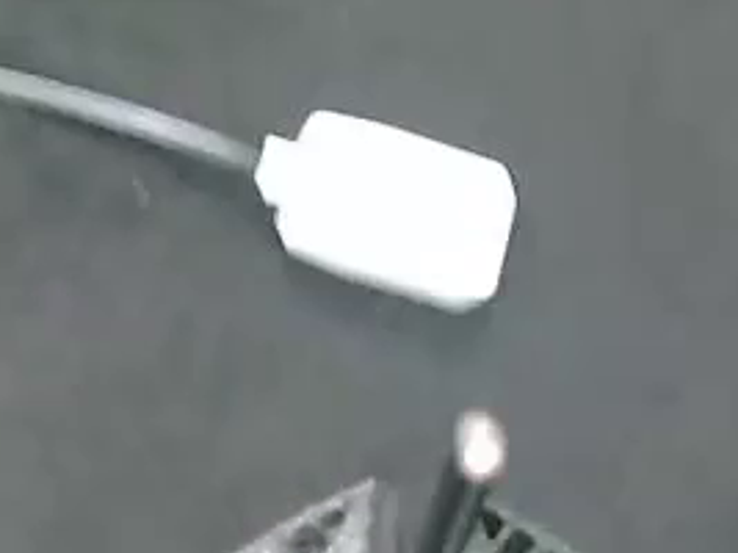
Between pixel (385, 250) and the white plug at (402, 211), the distance is 1.0cm.
Between pixel (164, 111) and pixel (634, 537), the distance is 15.0cm.
Between pixel (686, 333) and pixel (123, 269), the distance is 14.1cm.
Between pixel (521, 352) and pixel (197, 432), the distance is 8.0cm.
